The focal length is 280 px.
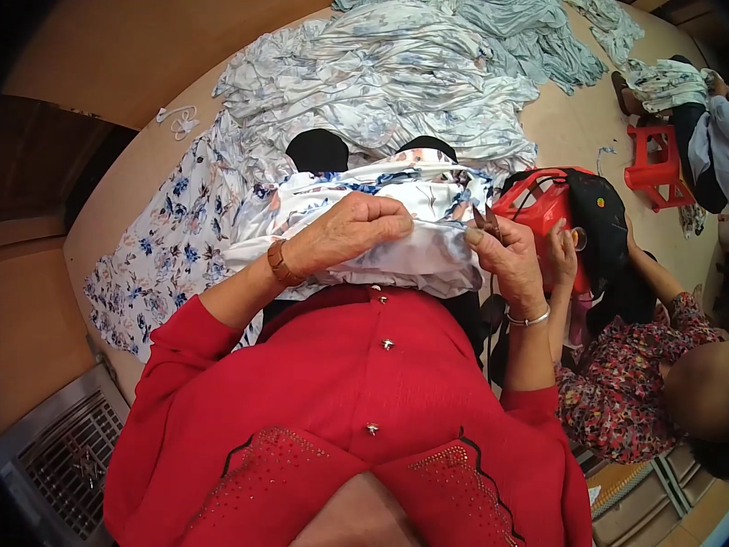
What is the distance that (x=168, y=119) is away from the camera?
0.755 meters

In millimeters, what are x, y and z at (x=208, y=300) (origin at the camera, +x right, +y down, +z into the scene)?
(-159, 26, 252)

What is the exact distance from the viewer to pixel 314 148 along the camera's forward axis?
0.413m

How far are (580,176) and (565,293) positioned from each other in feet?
0.832

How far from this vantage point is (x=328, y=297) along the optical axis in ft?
1.194

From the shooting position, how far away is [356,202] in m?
0.234

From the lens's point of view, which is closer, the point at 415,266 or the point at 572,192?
the point at 415,266

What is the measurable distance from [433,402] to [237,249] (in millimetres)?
288

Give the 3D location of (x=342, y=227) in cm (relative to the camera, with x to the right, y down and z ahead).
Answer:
(-1.8, -3.8, 22.8)

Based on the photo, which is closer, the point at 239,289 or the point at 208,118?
the point at 239,289

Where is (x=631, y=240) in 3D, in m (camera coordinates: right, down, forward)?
(0.657, -0.091, 0.449)

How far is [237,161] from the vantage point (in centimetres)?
74.3

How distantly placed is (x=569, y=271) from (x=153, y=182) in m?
1.304

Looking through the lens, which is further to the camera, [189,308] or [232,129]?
[232,129]

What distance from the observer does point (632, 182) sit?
712 millimetres

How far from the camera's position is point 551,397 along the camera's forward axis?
27.7 centimetres

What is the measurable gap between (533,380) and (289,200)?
381 millimetres

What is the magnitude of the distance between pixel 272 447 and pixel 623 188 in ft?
4.333

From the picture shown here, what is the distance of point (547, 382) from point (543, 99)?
3.181 feet

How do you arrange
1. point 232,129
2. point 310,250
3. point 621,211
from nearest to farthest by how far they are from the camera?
1. point 310,250
2. point 621,211
3. point 232,129

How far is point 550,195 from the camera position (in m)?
0.526

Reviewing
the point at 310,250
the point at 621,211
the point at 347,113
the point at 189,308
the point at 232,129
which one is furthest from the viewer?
the point at 232,129

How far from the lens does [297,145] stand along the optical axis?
414mm
